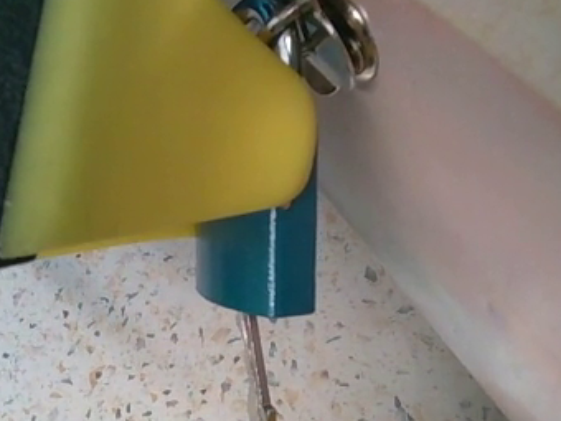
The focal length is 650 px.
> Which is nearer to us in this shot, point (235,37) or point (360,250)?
Point (235,37) sits closer.
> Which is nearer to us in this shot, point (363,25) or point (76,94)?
Point (76,94) sits closer.
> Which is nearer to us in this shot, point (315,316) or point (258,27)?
Point (258,27) sits closer.
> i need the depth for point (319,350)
15.6 centimeters from the camera.
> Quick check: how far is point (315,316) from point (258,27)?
It's about 9.1 centimeters.
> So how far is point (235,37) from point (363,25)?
Estimated: 1.7 centimeters.
